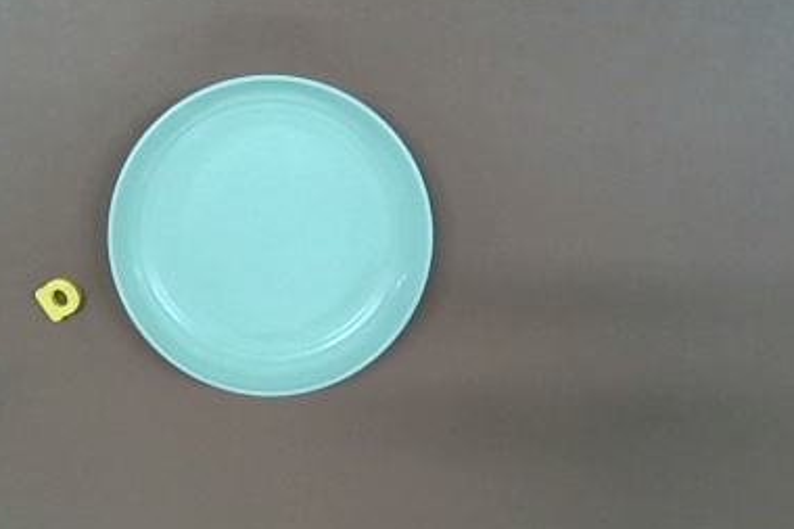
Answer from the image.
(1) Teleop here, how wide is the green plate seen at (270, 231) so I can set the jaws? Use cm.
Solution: Approximately 19.8 cm
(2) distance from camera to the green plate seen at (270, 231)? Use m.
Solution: Approximately 0.513 m
